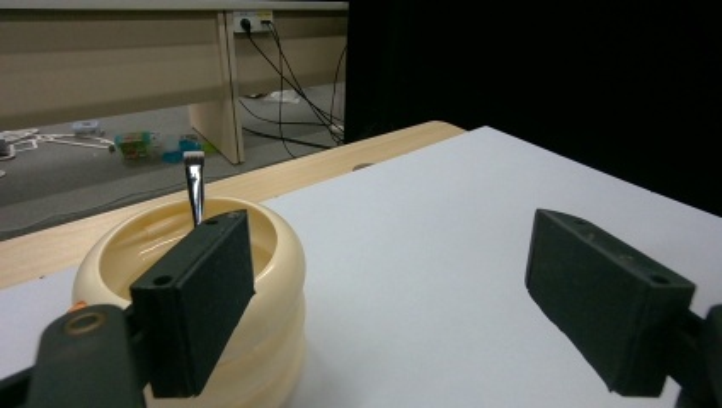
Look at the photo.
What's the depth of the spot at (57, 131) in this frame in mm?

About 1901mm.

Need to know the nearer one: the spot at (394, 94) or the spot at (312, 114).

The spot at (394, 94).

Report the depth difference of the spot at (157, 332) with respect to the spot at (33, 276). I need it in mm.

About -236mm.

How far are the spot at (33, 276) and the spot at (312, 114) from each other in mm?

About 2001mm.

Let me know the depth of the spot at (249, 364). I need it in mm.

About 169mm.

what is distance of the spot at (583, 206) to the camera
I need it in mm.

About 424mm.

